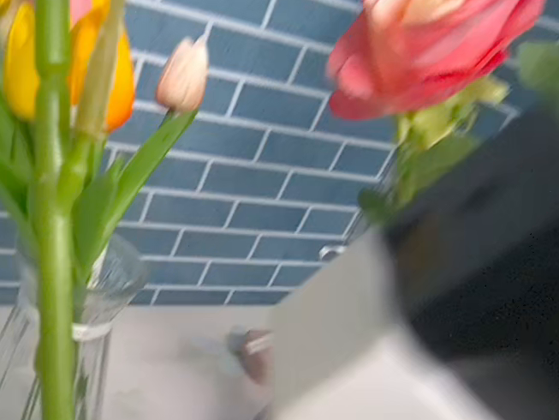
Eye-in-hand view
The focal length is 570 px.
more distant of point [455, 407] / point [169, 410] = point [169, 410]
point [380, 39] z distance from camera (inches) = 13.0
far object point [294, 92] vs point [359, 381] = point [294, 92]
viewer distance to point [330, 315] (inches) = 3.4
